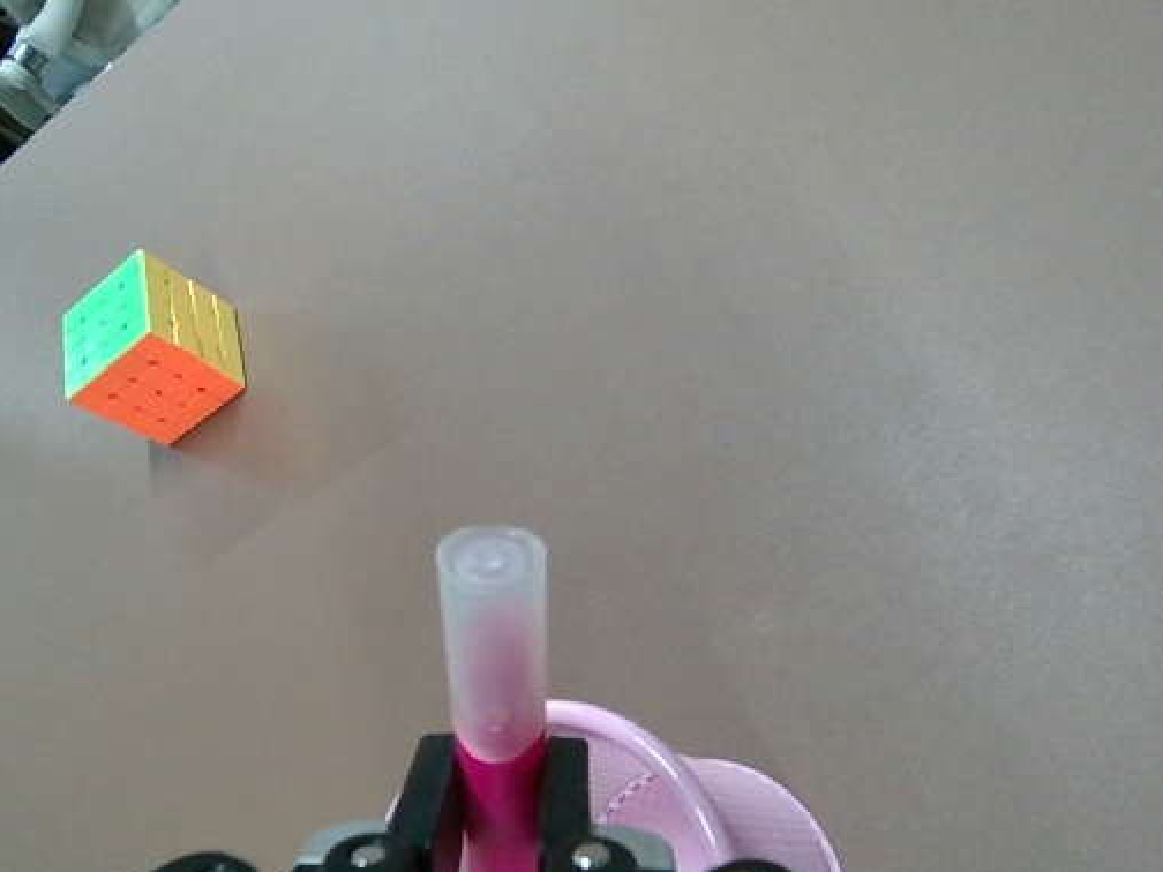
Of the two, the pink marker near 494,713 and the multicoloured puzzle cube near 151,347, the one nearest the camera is the pink marker.
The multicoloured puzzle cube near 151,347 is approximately 9 cm in width.
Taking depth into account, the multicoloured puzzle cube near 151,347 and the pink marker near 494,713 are 34 cm apart.
